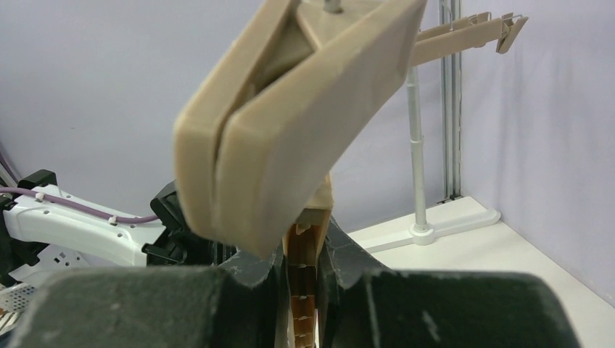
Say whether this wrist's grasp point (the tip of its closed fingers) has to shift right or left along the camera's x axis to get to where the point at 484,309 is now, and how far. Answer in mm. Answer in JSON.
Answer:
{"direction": "right", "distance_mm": 20}

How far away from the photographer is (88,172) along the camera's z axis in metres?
0.72

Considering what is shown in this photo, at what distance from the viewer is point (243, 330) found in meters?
0.05

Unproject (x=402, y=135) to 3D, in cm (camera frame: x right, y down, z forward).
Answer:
(24.9, -10.3, 80.9)

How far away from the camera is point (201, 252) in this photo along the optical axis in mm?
375

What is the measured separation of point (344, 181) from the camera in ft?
2.77

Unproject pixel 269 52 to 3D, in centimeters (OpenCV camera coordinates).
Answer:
(-0.7, -2.4, 6.1)

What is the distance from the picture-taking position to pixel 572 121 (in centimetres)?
50.2

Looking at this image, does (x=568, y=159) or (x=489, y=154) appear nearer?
(x=568, y=159)

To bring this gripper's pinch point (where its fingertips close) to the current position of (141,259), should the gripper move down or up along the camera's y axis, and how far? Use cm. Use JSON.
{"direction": "down", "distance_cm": 8.5}

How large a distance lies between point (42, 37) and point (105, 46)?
11.0 centimetres

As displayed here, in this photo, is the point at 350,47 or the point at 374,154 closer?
the point at 350,47

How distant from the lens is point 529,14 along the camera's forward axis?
53.0 centimetres

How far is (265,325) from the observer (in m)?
0.06

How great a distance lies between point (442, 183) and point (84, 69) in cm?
91.6

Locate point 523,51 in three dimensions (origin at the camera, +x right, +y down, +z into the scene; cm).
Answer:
(39.1, -22.2, 55.9)

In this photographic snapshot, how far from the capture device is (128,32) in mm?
618

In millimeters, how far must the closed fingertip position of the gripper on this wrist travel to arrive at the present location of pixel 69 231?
377

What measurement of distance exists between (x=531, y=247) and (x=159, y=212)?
0.72 meters

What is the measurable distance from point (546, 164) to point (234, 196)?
0.69m

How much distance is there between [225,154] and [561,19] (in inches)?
24.98

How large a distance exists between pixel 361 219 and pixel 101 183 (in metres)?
0.68

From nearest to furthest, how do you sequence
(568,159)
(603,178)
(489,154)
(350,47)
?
(350,47), (603,178), (568,159), (489,154)

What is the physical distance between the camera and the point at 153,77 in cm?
65.8

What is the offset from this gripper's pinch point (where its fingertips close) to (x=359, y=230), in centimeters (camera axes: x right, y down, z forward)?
(14.6, 13.2, 69.6)

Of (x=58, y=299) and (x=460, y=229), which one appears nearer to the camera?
(x=58, y=299)

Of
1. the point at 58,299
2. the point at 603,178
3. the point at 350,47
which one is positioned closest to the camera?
the point at 58,299
